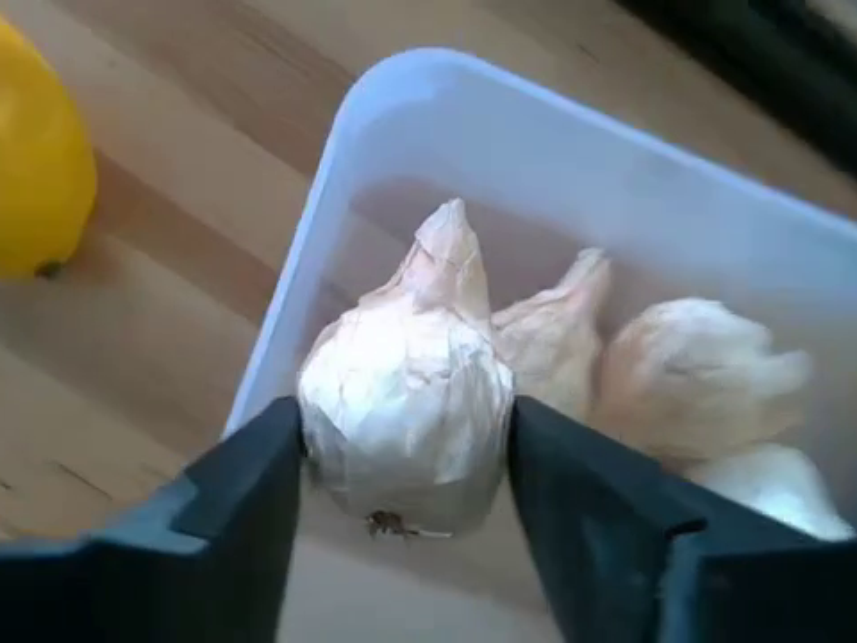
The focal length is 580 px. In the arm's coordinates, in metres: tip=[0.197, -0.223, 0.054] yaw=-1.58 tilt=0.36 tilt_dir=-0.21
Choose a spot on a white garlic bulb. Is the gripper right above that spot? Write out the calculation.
White garlic bulb: pixel (406, 402)
Spot straight below the gripper: (415, 422)
Error right in the picture ~ -0.004 m
Error up in the picture ~ 0.007 m
Picture right, in the arm's axes = (cos(yaw), sin(yaw)) = (cos(-1.58), sin(-1.58)) = (-0.009, -1.000)
Picture up, in the arm's axes = (-sin(yaw), cos(yaw)) = (1.000, -0.009)
Move = error right * picture right + error up * picture up = -0.004 * (-0.009, -1.000) + 0.007 * (1.000, -0.009) = (0.007, 0.004) m
New position = tip + move = (0.197, -0.223) + (0.007, 0.004) = (0.204, -0.219) m
Length of the move = sqrt(0.007**2 + 0.004**2) = 0.008 m
Lined up (within 0.02 m)? 0.008 < 0.02, so yes
